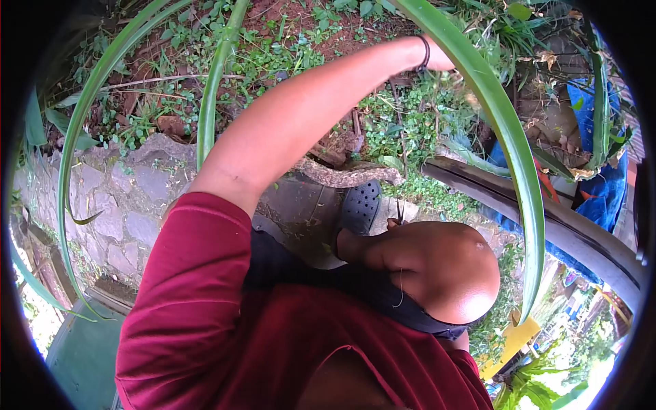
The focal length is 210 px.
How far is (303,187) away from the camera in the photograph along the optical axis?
0.60 metres

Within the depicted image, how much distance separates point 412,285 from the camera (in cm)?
23.7

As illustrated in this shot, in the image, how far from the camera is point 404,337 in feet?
0.79

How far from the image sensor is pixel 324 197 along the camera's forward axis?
0.62 metres

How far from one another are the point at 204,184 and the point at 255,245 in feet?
0.72

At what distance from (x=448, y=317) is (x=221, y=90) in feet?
1.63

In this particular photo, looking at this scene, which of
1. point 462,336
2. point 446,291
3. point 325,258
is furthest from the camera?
point 325,258

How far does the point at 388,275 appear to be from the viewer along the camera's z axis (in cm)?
28.3

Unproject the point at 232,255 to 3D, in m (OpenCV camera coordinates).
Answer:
(-0.078, 0.035, 0.150)

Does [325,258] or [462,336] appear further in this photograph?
[325,258]

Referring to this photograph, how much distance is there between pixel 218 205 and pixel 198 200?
1.8 cm

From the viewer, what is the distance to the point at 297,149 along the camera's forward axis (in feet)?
0.67

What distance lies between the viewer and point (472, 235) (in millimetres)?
209

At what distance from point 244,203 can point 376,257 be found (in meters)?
0.23

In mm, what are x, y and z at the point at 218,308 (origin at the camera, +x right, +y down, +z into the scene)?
(-86, 74, 130)

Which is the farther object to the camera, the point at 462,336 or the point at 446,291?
the point at 462,336

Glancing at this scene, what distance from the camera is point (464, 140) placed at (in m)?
0.46

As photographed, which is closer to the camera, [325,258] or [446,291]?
[446,291]

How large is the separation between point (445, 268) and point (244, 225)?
0.687ft

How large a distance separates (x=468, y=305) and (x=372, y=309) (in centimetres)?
15.6

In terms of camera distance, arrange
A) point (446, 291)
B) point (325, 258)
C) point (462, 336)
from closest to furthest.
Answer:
point (446, 291), point (462, 336), point (325, 258)

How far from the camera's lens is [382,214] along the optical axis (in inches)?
25.63

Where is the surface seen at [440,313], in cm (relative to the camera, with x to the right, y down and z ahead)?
(12.1, 11.5, 19.0)
